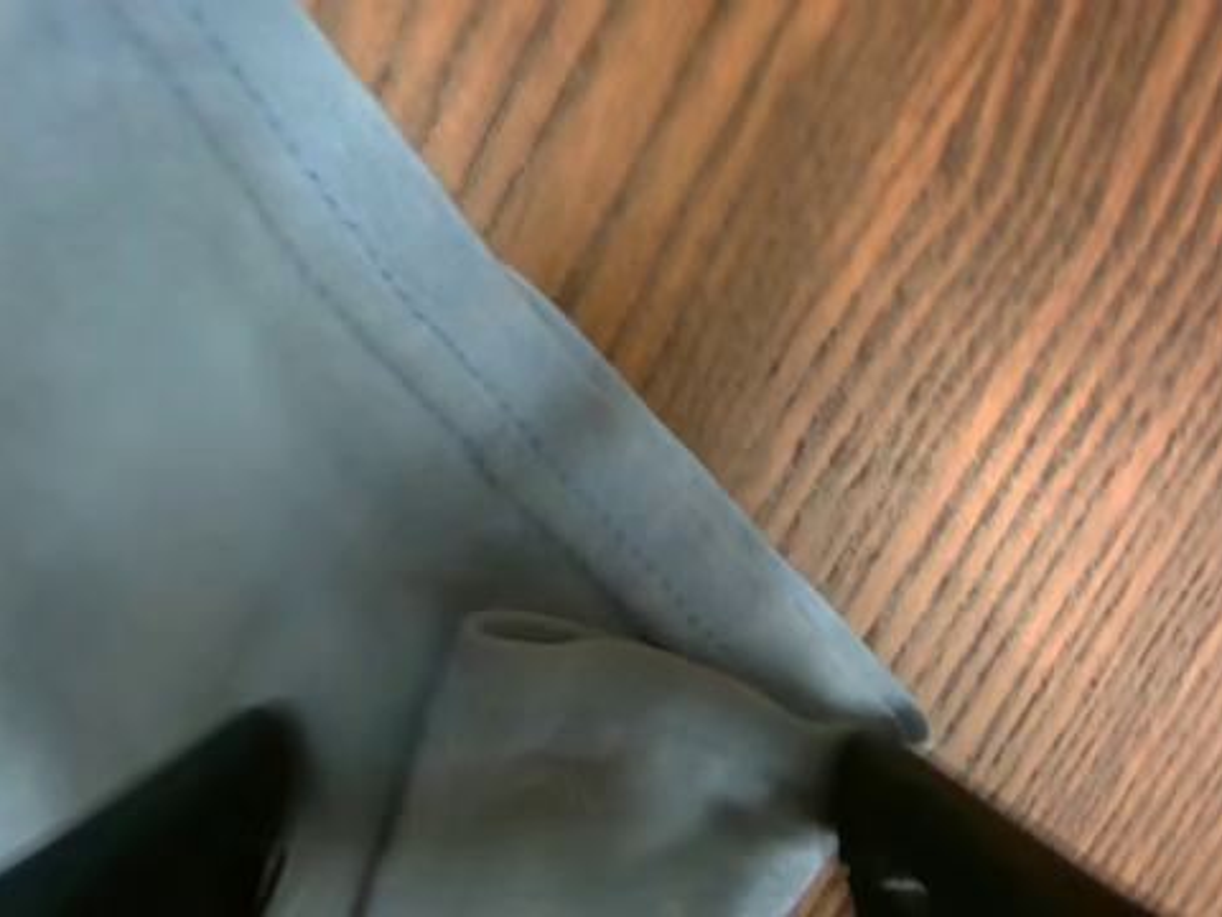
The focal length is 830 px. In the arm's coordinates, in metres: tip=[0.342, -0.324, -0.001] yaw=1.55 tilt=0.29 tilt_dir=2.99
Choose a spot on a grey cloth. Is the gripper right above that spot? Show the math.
Grey cloth: at (189, 434)
Going straight down, the gripper lands at: (559, 754)
Error right in the picture ≈ -0.040 m
Error up in the picture ≈ 0.037 m
Picture right, in the arm's axes = (cos(yaw), sin(yaw)) = (cos(1.55), sin(1.55)) = (0.021, 1.000)
Picture up, in the arm's axes = (-sin(yaw), cos(yaw)) = (-1.000, 0.021)
Move = error right * picture right + error up * picture up = -0.040 * (0.021, 1.000) + 0.037 * (-1.000, 0.021) = (-0.038, -0.039) m
New position = tip + move = (0.342, -0.324) + (-0.038, -0.039) = (0.304, -0.363) m
Length of the move = sqrt((-0.038)^2 + (-0.039)^2) = 0.054 m
Lined up (within 0.02 m)? 0.054 >= 0.02, so no
